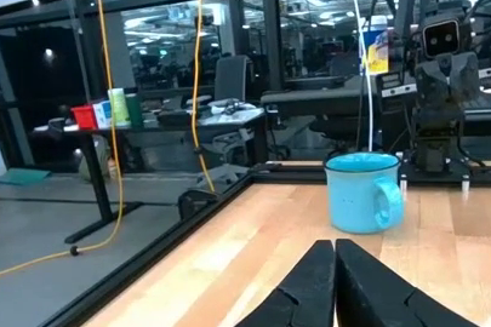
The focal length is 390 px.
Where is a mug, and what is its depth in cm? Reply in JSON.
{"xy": [361, 172], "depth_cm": 51.5}
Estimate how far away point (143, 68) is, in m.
3.720
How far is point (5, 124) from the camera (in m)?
4.020
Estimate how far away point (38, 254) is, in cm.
244.9
